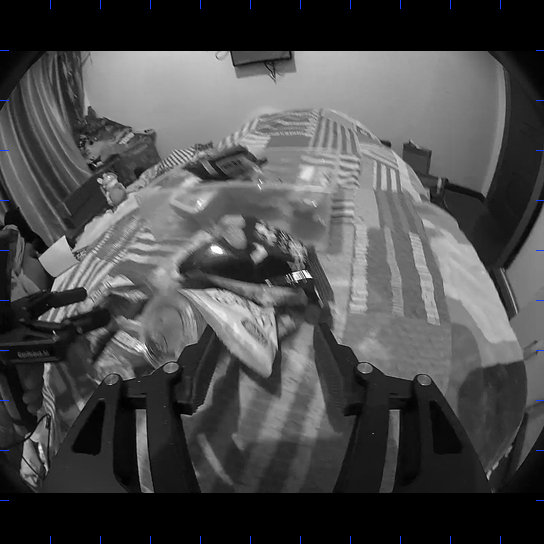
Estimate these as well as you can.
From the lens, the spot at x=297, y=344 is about 14 cm away.
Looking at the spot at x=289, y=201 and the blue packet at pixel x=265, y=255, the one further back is the spot at x=289, y=201.
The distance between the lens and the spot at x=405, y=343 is 13 cm.
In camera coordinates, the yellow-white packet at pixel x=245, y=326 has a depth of 11 cm.
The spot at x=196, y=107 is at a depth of 116 cm.
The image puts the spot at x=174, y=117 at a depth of 122 cm.
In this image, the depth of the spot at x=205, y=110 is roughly 117 cm.
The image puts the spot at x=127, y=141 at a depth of 120 cm.
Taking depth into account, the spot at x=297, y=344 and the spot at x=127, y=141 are 198 cm apart.
